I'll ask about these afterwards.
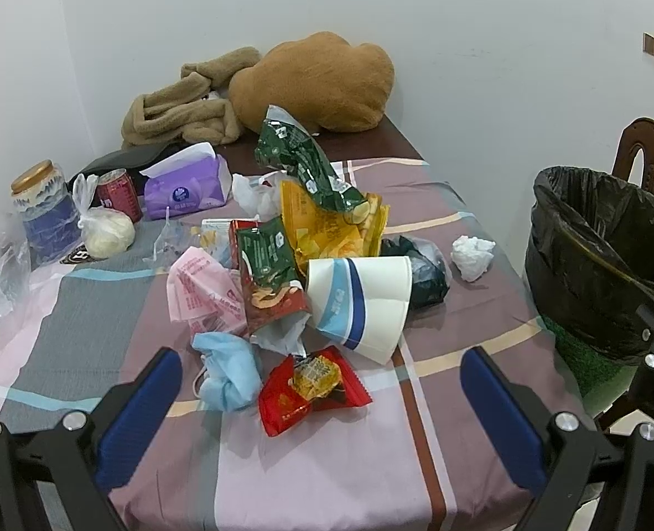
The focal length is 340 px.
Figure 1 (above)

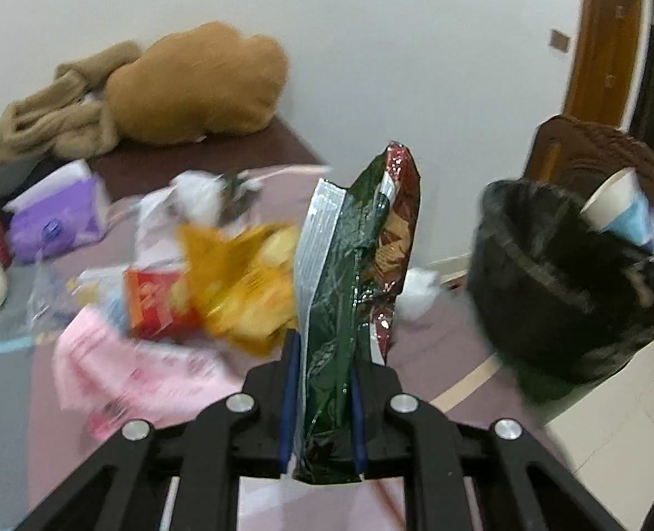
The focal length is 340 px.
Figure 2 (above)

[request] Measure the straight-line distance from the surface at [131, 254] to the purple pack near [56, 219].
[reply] about 114 mm
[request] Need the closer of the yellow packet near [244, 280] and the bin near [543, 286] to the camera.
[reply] the bin
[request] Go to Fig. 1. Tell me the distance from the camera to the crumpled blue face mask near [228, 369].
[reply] about 221 mm
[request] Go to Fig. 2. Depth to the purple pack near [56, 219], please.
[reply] about 314 mm
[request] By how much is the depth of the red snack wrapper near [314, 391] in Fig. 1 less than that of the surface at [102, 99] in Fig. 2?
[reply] 348 mm
